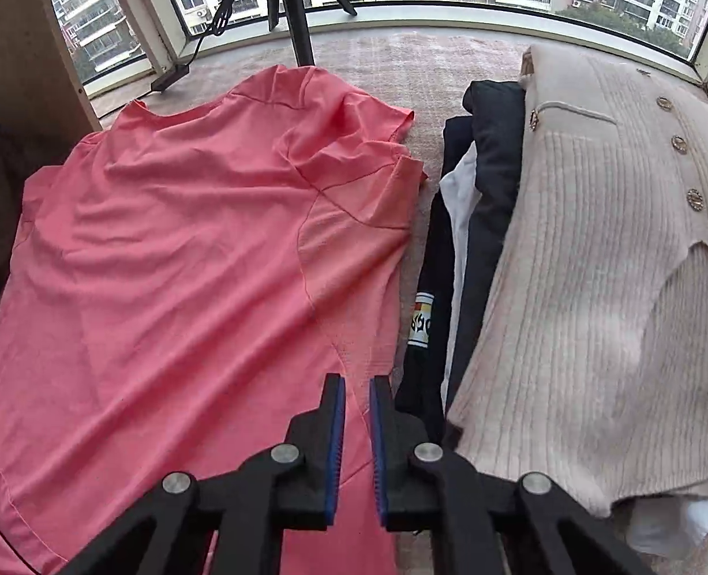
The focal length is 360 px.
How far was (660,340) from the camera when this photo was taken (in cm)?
9.5

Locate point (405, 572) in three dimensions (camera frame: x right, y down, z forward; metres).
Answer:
(0.028, 0.156, 0.147)

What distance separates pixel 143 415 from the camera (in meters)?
0.20

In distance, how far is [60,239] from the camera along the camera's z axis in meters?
0.27

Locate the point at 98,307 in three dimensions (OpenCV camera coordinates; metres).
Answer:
(-0.208, 0.016, 0.236)

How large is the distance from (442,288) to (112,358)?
234mm

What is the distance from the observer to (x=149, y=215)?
266mm

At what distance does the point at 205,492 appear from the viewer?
6.6cm

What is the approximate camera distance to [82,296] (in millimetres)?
243

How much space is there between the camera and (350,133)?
0.873 feet

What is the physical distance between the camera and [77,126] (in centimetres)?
34.5

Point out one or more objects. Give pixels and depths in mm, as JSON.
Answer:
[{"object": "pink shirt", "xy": [170, 265], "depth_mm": 242}, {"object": "cream knitted cardigan", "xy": [614, 265], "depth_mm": 110}]

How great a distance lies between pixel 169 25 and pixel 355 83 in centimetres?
32.4

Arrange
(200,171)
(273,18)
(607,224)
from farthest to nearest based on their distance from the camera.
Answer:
(273,18) > (200,171) > (607,224)

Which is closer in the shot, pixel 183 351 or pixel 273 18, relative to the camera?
pixel 183 351

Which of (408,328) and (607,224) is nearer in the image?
(607,224)

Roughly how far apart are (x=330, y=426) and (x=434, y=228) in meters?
0.15

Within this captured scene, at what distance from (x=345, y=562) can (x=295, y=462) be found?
0.13 meters
